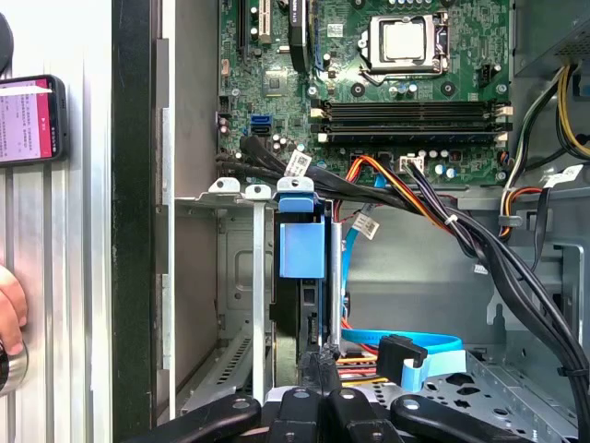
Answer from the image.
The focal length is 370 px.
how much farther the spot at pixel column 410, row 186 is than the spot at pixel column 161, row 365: 136 millimeters
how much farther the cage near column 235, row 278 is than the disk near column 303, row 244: 158 millimeters
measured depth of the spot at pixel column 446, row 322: 323 millimeters
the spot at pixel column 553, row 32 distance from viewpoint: 257 millimeters
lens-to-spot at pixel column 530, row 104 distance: 307 millimeters
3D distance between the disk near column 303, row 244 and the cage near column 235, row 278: 172 millimeters
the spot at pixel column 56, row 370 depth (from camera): 350 millimeters
